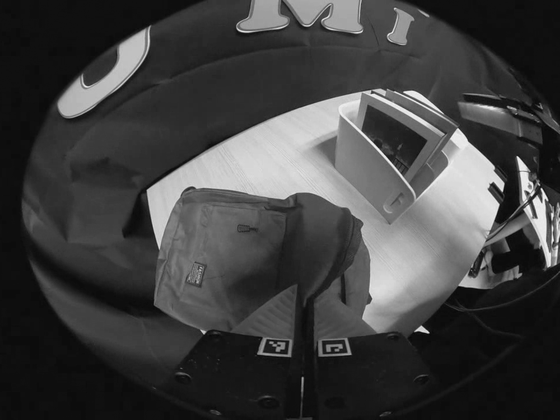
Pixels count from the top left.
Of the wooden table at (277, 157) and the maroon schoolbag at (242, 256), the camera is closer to the maroon schoolbag.
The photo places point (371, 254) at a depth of 13.4 inches.
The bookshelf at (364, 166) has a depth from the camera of 13.1 inches.
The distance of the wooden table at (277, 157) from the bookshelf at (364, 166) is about 9.5 inches.
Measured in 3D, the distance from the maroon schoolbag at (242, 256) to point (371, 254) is 10.1 inches.
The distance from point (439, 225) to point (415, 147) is 10.3 inches.
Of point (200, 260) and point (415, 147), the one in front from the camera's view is point (415, 147).
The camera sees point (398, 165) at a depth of 11.5 inches.
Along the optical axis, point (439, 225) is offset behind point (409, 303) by 2.5 inches.
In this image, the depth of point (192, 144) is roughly 18.2 inches.
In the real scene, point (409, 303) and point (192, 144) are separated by 27.7 inches, point to point.
